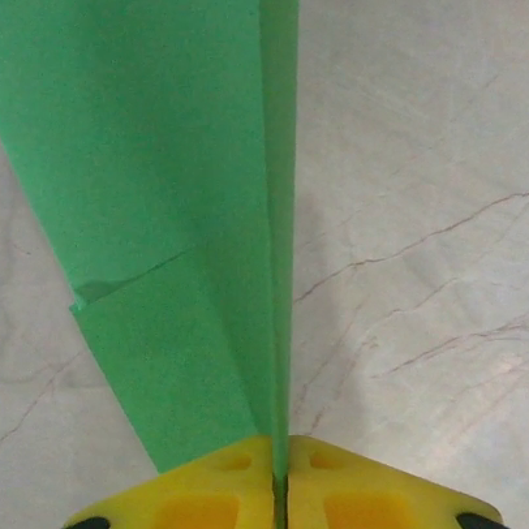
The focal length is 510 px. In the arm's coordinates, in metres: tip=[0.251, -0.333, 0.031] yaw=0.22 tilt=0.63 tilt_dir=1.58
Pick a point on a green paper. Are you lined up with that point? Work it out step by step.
Green paper: at (133, 76)
Spot straight below the gripper: (270, 450)
Error right in the image ~ -0.029 m
Error up in the image ~ 0.077 m
Image right, in the arm's axes = (cos(yaw), sin(yaw)) = (cos(0.22), sin(0.22)) = (0.976, 0.218)
Image up, in the arm's axes = (-sin(yaw), cos(yaw)) = (-0.218, 0.976)
Move = error right * image right + error up * image up = -0.029 * (0.976, 0.218) + 0.077 * (-0.218, 0.976) = (-0.045, 0.069) m
Target = tip + move = (0.251, -0.333) + (-0.045, 0.069) = (0.206, -0.264) m
Length of the move = sqrt((-0.045)**2 + 0.069**2) = 0.082 m
Lined up (within 0.02 m)? 0.082 >= 0.02, so no
